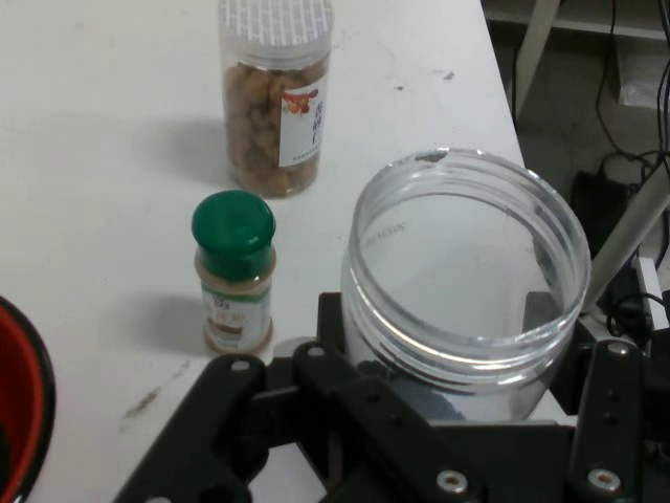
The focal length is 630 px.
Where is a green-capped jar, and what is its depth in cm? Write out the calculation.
Position in the image: (233, 222)
Edge pixels: (198, 273), (272, 270)
Apparent size = sqrt((272 - 198)**2 + (273 - 270)**2) = 74 px
Physical size ~ 3.4 cm
Depth = focal length * physical size / apparent size = 630 * 3.4 / 74 = 28.9 cm
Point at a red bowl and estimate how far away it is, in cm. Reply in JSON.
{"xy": [26, 374], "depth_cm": 27.0}
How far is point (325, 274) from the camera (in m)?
0.39
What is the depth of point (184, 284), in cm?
37.4
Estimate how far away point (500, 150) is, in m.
0.47
